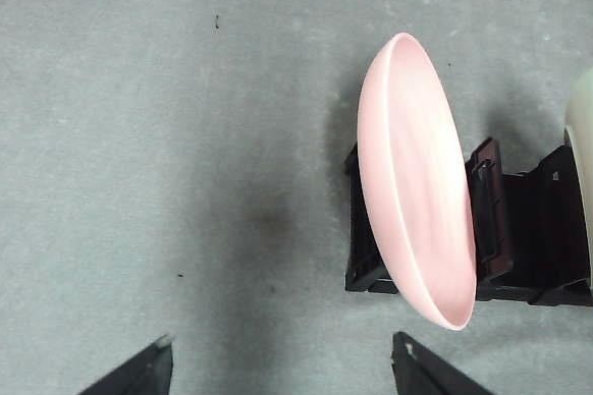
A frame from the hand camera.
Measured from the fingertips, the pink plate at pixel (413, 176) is 282 mm away.
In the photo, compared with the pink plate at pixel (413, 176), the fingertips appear lower.
